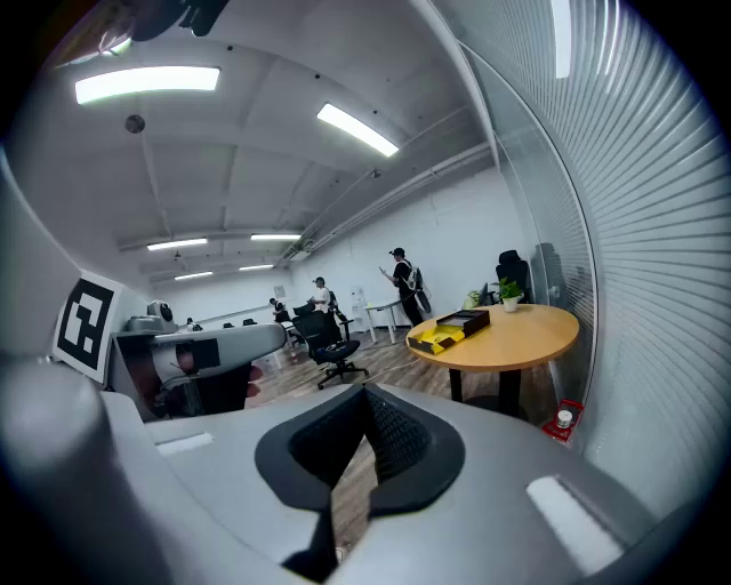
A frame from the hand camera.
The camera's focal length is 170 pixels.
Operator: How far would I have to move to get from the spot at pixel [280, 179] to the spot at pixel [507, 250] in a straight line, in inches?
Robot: Estimated: 177.1 in.
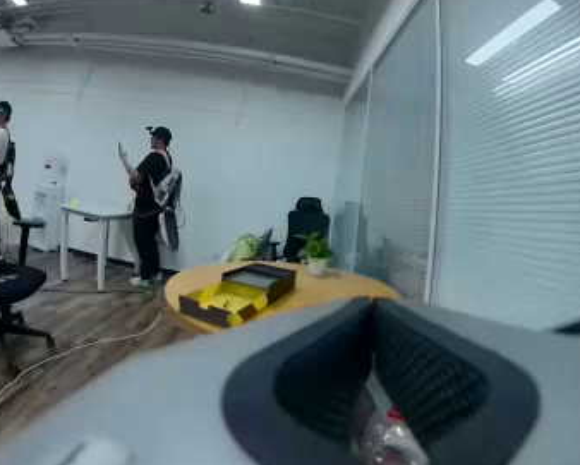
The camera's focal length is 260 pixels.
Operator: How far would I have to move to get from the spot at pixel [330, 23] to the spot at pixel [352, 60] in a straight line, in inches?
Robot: Estimated: 21.7 in.
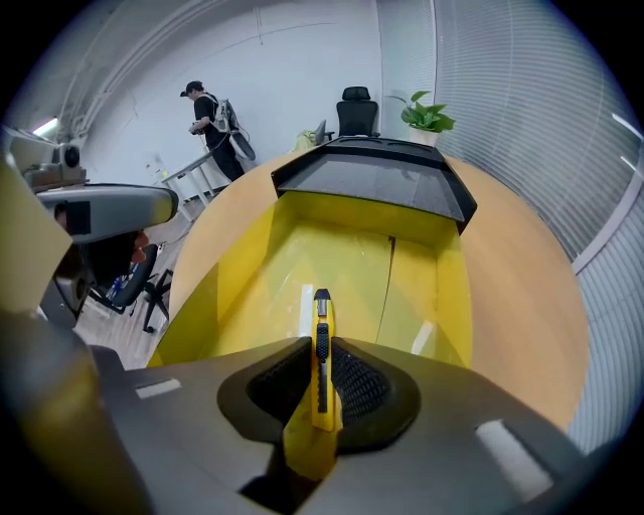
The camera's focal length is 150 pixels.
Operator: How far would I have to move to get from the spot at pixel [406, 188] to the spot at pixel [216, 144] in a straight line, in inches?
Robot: Estimated: 97.0 in.
